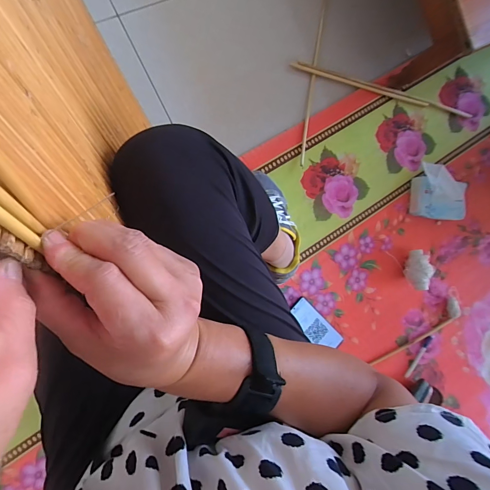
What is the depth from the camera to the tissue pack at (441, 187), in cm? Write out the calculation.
Edges: (438, 164), (438, 220)
Physical size across the view: about 14.4 cm
Apparent size = 220 - 164 = 56 px
Focal length: about 320 px
Depth = focal length * physical size / apparent size = 320 * 14.4 / 56 = 82.3 cm
